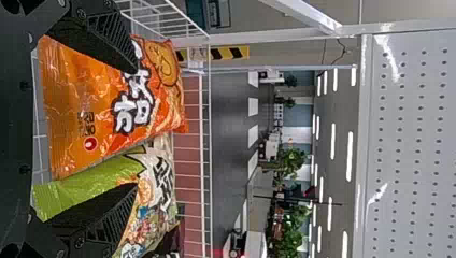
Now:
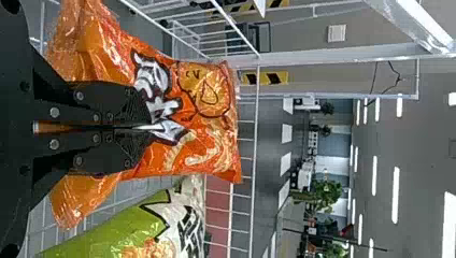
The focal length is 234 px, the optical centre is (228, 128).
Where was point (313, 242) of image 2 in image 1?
[281, 205]
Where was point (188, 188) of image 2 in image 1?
[159, 144]
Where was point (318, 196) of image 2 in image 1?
[285, 164]
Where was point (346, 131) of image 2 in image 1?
[309, 102]
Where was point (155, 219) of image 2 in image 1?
[135, 163]
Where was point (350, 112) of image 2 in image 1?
[311, 83]
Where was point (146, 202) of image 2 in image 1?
[128, 152]
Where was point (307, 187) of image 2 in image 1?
[274, 157]
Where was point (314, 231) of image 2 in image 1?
[282, 196]
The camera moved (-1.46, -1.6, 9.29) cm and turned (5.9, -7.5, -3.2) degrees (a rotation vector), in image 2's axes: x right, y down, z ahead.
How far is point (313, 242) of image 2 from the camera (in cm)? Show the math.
Same point in image 1: (281, 205)
Lens distortion: small
Without the rotation = (281, 205) rotated by (-5.9, 7.5, 3.2) degrees = (312, 240)
Shift in y = 240 - 242 = -2 px, too small to triangulate
Estimated depth ~ 750.5 cm
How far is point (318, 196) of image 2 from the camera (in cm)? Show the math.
Same point in image 1: (285, 164)
Lens distortion: small
Without the rotation = (285, 164) rotated by (-5.9, 7.5, 3.2) degrees = (317, 196)
Shift in x = 317 - 318 = -1 px, too small to triangulate
Estimated depth ~ 727.7 cm
